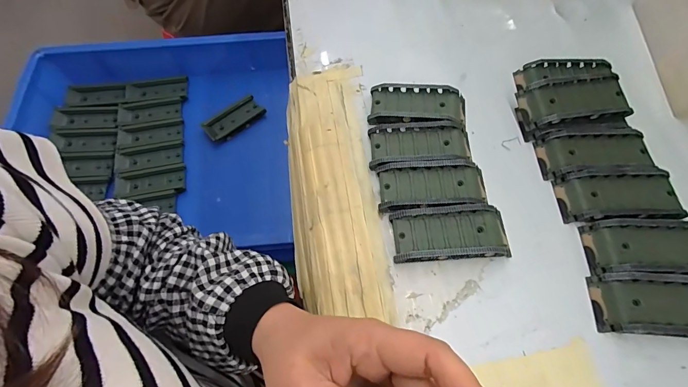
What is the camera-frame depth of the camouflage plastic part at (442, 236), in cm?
31.1
